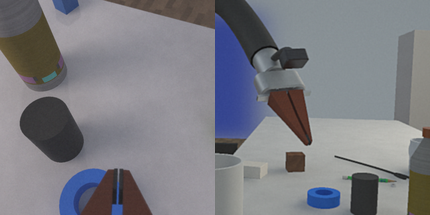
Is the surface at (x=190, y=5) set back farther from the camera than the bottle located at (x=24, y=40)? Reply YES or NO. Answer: YES
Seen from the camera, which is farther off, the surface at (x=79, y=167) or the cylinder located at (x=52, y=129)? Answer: surface at (x=79, y=167)
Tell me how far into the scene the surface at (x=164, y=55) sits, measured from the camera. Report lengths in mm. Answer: 307
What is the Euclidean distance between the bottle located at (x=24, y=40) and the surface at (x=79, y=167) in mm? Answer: 139
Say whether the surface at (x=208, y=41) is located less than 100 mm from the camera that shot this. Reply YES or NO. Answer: NO
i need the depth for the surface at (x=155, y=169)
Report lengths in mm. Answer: 233
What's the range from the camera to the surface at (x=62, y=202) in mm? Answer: 211
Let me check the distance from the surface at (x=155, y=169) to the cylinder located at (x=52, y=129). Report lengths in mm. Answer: 110
